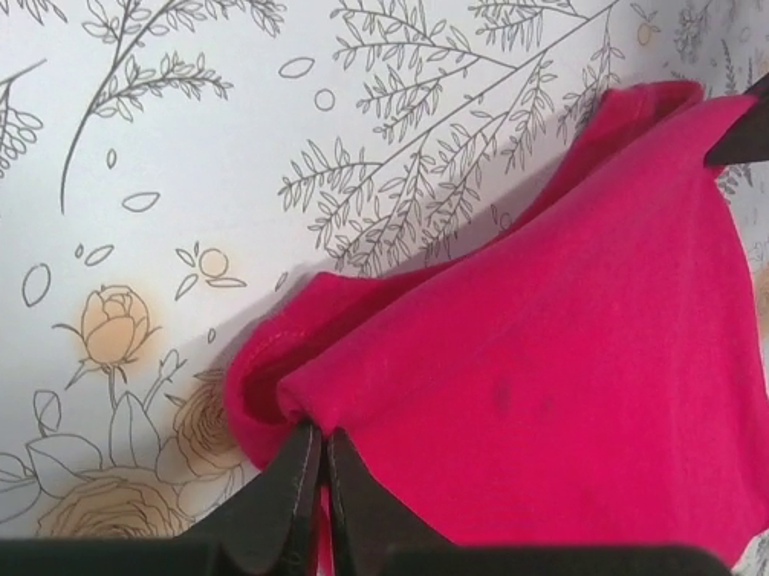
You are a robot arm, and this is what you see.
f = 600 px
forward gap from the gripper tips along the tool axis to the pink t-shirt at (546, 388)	1.9 inches
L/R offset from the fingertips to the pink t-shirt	right by 3.1 inches
